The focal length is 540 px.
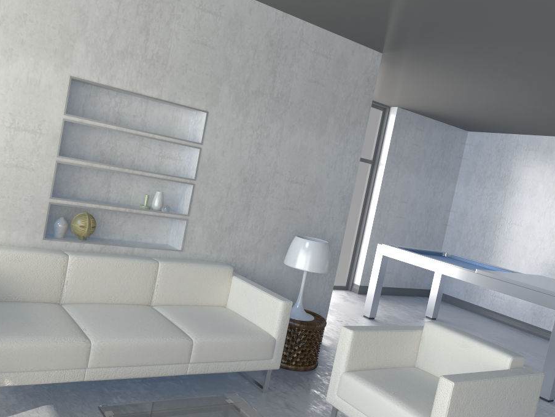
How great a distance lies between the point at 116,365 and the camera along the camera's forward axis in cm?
274

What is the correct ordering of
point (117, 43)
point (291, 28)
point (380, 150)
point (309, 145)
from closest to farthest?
1. point (117, 43)
2. point (291, 28)
3. point (309, 145)
4. point (380, 150)

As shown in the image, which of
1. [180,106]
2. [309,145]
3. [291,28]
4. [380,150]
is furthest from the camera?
[380,150]

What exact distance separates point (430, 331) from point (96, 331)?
74.7 inches

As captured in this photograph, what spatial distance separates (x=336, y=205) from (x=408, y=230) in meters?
3.36

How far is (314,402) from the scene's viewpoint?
3.38 meters

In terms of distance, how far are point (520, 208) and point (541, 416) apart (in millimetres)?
3813

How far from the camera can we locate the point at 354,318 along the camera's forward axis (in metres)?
5.81

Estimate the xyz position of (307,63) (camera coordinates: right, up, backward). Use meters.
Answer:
(0.23, 1.10, -4.15)

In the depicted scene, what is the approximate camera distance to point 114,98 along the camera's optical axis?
357cm

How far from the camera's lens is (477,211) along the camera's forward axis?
7.74 meters

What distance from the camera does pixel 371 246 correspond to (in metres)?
7.25

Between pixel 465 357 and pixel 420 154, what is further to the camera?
pixel 420 154

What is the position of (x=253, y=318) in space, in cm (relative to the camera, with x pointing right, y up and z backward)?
(-16, -72, -354)

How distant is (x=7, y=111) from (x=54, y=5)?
657 millimetres

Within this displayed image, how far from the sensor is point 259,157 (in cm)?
404

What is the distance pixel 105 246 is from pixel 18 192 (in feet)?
2.05

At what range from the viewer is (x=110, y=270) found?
3266 millimetres

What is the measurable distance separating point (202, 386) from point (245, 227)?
1.25m

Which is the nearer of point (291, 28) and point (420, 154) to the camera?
point (291, 28)

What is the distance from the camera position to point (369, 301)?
5937 millimetres

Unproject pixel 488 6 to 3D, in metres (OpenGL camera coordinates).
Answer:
(1.19, 1.14, -3.11)

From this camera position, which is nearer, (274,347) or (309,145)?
(274,347)
